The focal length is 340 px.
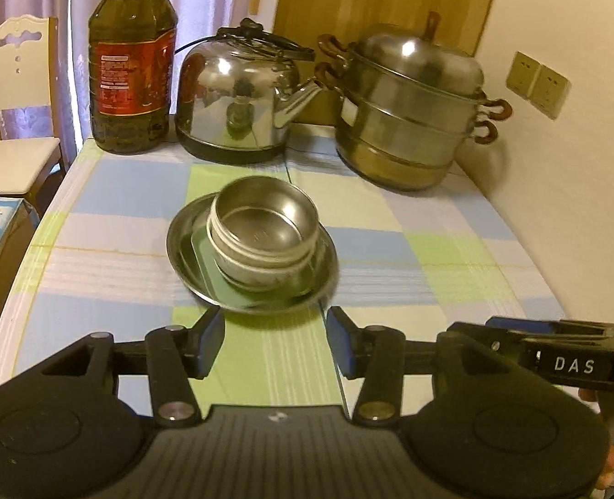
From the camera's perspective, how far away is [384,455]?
5.1 centimetres

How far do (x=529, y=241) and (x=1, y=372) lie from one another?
2.883 feet

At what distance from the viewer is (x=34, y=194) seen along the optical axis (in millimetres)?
914

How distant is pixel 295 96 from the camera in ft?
1.648

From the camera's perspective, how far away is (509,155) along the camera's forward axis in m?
0.645

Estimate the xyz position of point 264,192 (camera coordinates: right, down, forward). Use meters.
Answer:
(-0.050, -0.067, 0.397)

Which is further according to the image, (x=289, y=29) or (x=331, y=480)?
(x=289, y=29)

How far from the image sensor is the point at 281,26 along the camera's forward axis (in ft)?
1.925

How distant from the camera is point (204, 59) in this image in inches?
19.07

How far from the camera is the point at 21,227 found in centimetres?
75.5

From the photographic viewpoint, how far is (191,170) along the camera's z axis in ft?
1.792

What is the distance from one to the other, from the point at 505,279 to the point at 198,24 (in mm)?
1492

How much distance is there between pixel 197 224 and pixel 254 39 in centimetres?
36.6

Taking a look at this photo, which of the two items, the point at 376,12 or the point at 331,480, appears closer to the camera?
the point at 331,480

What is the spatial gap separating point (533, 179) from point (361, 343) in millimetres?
683

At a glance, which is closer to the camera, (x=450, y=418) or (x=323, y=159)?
(x=450, y=418)

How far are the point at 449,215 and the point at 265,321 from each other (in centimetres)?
43.0

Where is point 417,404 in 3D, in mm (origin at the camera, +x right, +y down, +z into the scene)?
(124, 171, 333)

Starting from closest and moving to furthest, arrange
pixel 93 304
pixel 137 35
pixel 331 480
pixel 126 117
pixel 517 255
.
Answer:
1. pixel 331 480
2. pixel 93 304
3. pixel 137 35
4. pixel 126 117
5. pixel 517 255

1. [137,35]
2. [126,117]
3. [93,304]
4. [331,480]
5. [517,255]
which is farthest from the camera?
[517,255]

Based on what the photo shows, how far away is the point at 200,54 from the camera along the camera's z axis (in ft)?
1.593

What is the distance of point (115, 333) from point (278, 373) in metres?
0.178

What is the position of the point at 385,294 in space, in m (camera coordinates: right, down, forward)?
(0.106, 0.061, 0.446)
